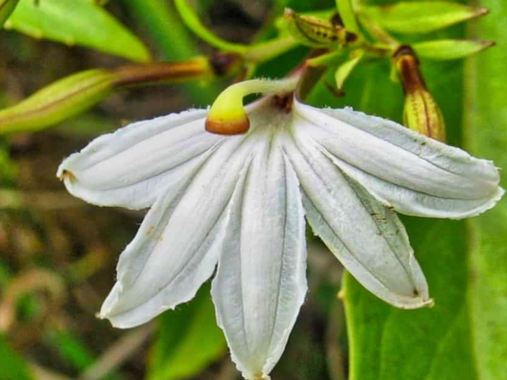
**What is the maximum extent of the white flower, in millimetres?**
That's around 21 millimetres.

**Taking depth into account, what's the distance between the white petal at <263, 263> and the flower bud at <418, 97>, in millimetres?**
About 12 millimetres.

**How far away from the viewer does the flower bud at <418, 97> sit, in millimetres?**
Approximately 63 millimetres.

